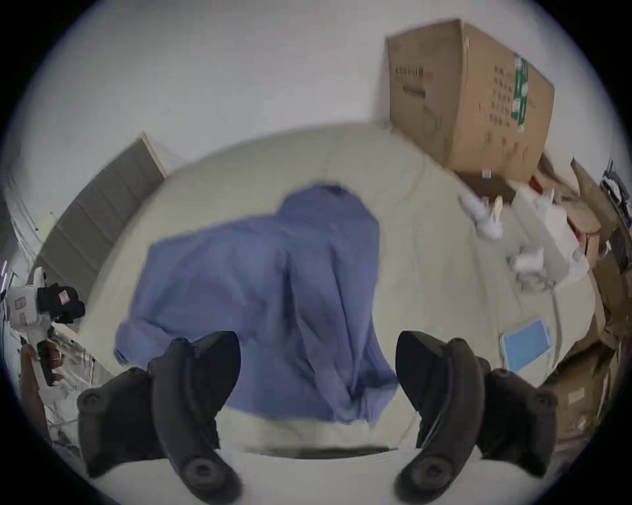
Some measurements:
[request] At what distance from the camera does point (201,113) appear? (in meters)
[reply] Roughly 0.742 m from the viewpoint.
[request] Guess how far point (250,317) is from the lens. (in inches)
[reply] Approximately 9.7 in.
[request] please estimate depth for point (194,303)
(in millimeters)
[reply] Maybe 305 mm.
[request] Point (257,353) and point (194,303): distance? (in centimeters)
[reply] Around 17.3 cm.
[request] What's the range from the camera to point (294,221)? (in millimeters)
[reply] Depth: 379 mm.
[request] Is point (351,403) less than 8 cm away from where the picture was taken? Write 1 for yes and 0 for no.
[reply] 0
